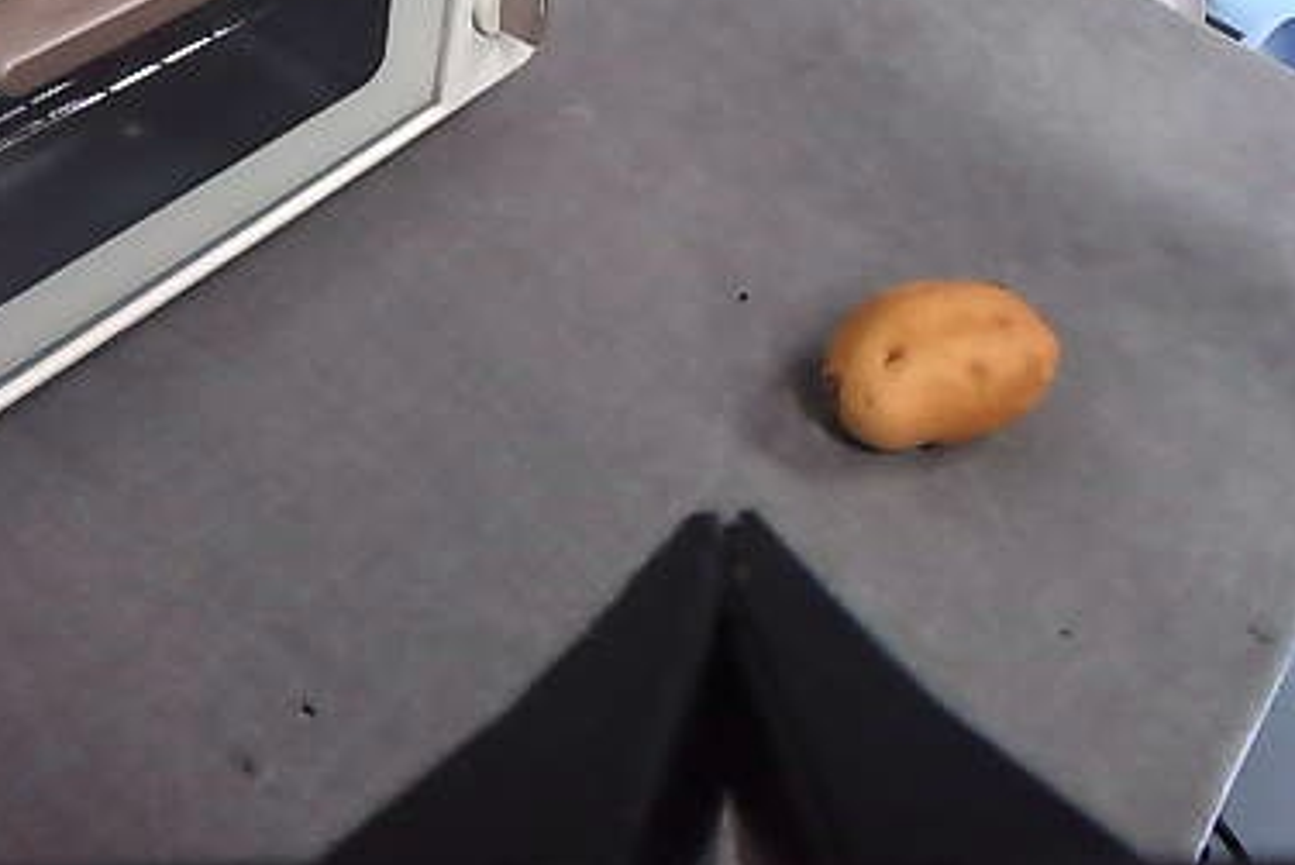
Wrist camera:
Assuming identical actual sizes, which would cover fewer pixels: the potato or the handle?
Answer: The potato
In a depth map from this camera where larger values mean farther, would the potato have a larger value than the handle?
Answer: Yes
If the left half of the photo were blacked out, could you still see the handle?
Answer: No
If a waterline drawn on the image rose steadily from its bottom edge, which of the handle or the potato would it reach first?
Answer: The potato
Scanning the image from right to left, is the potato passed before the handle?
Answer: Yes
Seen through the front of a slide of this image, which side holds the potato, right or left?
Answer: Right
